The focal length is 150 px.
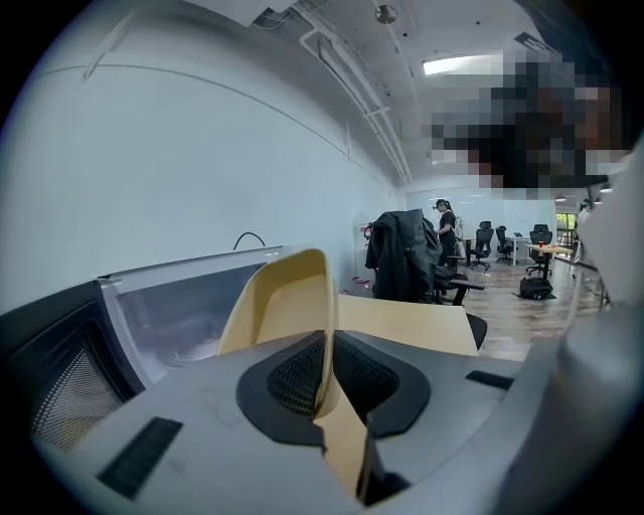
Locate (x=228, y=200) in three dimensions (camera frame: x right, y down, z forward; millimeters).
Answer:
(-494, -298, 695)

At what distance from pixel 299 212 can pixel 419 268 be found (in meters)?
0.872

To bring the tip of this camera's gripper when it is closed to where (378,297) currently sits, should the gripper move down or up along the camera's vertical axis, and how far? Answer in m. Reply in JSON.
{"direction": "down", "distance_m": 0.162}

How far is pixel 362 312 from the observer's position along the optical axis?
0.487m

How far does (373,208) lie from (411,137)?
2035 mm

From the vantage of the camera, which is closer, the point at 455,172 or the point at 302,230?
the point at 302,230

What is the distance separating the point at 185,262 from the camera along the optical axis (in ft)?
0.620

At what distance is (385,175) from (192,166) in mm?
3981

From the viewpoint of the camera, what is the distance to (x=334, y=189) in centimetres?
150.7

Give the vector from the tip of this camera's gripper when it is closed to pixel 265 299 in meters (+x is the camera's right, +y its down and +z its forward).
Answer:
(-0.082, 0.000, 0.073)

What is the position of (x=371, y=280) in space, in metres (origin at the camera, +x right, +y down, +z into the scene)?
(0.550, 0.258, 1.667)

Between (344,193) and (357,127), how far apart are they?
5.406ft

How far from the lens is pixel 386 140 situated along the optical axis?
2.132m

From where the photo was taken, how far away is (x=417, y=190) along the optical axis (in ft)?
12.871

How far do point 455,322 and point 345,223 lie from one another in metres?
1.477

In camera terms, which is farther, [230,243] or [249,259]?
[230,243]

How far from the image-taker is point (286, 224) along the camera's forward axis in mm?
1014

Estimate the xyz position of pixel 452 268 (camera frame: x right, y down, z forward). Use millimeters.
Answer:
(1506, 125, 1461)

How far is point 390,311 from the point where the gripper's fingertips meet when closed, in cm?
43.3

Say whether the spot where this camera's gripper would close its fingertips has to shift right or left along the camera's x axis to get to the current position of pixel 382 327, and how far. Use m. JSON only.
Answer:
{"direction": "right", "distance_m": 0.157}

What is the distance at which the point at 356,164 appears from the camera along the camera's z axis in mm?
2003

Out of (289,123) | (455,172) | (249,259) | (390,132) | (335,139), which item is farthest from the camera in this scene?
(455,172)

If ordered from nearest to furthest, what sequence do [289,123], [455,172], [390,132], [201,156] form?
[201,156]
[289,123]
[390,132]
[455,172]

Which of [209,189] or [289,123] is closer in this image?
[209,189]

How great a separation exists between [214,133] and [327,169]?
1.068 meters

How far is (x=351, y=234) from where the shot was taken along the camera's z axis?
5.899 ft

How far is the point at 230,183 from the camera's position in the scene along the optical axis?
2.274 ft
